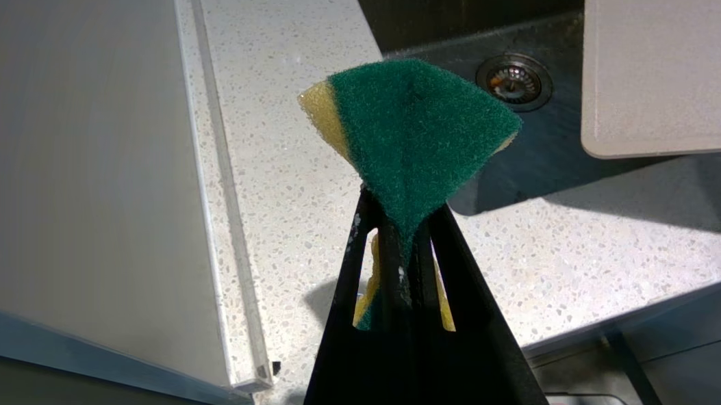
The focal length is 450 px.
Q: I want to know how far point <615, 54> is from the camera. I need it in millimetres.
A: Maybe 292 millimetres.
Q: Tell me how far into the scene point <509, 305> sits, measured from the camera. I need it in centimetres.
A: 29.8 centimetres.
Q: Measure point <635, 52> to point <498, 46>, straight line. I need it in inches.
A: Approximately 18.5 inches.
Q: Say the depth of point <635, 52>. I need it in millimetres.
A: It's 288 millimetres away.
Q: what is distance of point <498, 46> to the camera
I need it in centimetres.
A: About 72.9 centimetres.
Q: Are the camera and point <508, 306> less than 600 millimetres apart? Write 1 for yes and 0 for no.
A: 1
